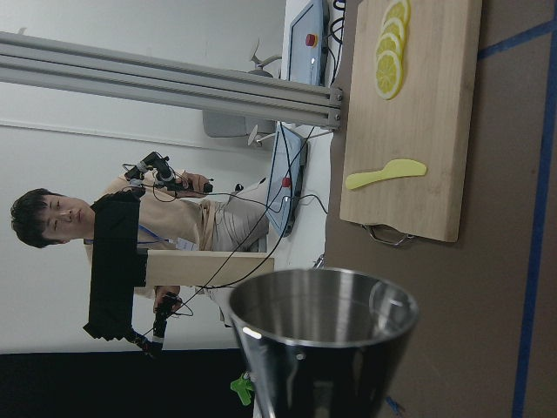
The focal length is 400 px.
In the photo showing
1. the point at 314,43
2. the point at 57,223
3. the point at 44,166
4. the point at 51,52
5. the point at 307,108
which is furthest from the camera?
the point at 44,166

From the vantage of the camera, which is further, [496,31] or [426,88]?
[426,88]

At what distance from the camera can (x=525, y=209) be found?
13.33 inches

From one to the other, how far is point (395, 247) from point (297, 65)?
30.59 inches

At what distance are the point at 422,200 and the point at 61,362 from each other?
241.0 centimetres

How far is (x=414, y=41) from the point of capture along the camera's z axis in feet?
1.545

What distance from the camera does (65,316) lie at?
231.7 centimetres

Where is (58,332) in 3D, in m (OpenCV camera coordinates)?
(-1.256, 0.690, 2.303)

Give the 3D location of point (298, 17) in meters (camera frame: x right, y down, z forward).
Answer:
(0.054, -0.545, 1.139)

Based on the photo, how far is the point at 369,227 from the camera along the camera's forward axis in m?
0.559

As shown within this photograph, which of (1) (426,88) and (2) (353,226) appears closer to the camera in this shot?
(1) (426,88)

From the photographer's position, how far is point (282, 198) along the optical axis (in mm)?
1171

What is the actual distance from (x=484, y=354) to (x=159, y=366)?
233.1 centimetres

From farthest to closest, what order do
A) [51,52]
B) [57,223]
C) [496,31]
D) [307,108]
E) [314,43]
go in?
1. [57,223]
2. [314,43]
3. [307,108]
4. [51,52]
5. [496,31]

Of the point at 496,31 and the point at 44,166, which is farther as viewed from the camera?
the point at 44,166

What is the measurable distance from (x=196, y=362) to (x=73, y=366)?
67.6 centimetres

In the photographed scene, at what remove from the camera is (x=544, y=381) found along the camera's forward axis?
31.3 centimetres

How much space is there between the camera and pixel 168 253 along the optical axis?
124.0 centimetres

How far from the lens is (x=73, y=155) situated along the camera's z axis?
232.2cm

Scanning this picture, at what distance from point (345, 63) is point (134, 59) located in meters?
0.329

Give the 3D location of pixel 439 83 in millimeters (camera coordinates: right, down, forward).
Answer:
(170, -135, 426)

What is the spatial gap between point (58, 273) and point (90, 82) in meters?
2.082

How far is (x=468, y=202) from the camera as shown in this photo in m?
0.399
